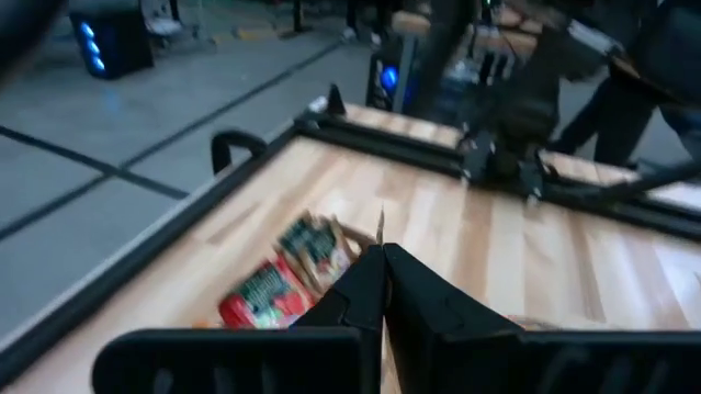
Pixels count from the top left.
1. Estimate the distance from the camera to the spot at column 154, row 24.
About 3.41 m.
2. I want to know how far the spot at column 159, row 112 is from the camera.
Depth: 2.45 m.
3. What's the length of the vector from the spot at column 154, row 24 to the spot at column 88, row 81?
Somewhere around 1.01 m.
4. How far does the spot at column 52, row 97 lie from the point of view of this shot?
It's roughly 2.50 m from the lens.
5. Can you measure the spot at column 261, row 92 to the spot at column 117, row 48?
That's roughly 1.18 m.
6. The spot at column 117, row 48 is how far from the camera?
I'd estimate 2.80 m.
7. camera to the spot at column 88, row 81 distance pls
That's 2.76 m.
